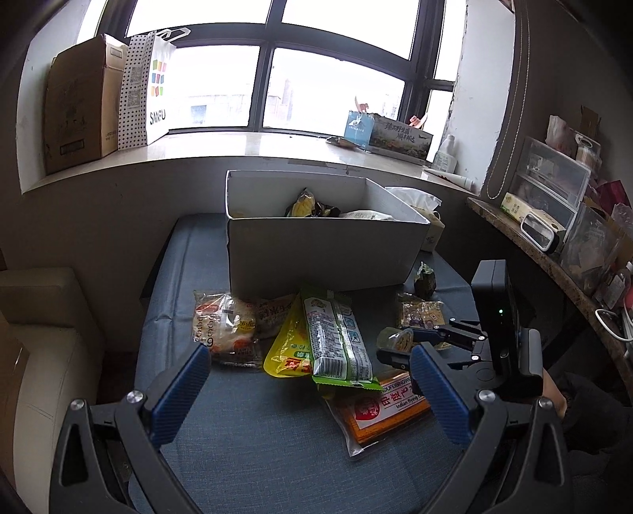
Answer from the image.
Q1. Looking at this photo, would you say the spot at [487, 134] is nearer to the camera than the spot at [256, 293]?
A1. No

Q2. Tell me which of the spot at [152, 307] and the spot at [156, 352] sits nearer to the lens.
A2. The spot at [156, 352]

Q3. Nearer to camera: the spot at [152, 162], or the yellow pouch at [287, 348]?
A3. The yellow pouch at [287, 348]

